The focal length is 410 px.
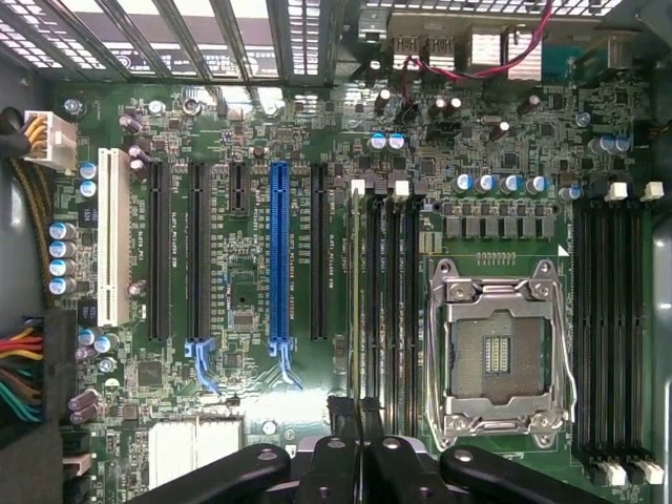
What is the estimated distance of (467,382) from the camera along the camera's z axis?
0.220 m

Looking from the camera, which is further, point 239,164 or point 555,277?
point 555,277

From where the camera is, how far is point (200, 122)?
0.215 meters

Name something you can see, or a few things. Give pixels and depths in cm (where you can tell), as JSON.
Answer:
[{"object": "processor socket", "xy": [503, 352], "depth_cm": 22.2}, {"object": "ram", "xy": [356, 285]}]

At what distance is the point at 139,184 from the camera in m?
0.212

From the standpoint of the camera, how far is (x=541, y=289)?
0.221 metres

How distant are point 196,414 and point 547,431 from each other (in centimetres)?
18.7

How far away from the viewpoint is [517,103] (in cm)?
22.6

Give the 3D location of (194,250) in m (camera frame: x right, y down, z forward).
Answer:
(-0.072, -0.003, 0.212)

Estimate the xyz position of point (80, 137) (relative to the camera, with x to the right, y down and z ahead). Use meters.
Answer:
(-0.131, -0.062, 0.211)

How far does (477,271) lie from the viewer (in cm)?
22.3

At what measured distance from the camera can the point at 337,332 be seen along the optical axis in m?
0.219

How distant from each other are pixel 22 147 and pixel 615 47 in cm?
27.8

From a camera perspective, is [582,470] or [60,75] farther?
[582,470]

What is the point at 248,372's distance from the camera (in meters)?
0.216

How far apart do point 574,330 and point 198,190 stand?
21.5cm

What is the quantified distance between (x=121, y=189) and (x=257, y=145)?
7.1cm
